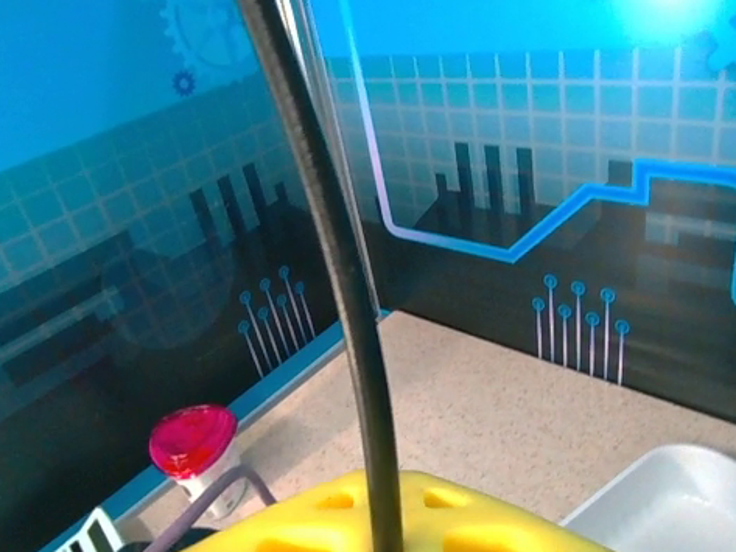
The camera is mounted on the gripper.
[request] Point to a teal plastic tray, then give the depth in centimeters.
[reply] I can't find the teal plastic tray in this picture.
[request] I'd like to know the distance between pixel x=114, y=395 and pixel x=697, y=209. (Unit: centimeters) Roughly is fine.
[reply] 68 cm
